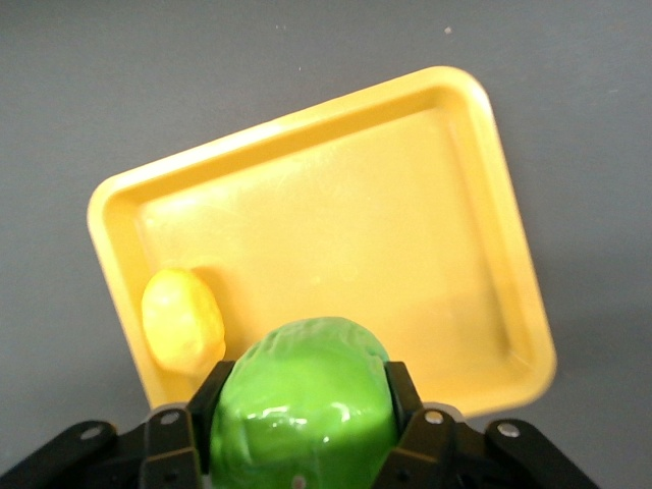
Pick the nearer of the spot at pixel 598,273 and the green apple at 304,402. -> green apple at 304,402
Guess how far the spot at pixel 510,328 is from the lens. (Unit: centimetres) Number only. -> 31.5
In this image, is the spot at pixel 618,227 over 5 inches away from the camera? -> Yes.
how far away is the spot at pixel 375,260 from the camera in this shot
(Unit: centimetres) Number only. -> 32.4
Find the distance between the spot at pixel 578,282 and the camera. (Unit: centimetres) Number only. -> 31.4
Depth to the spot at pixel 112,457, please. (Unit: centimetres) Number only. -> 10.4
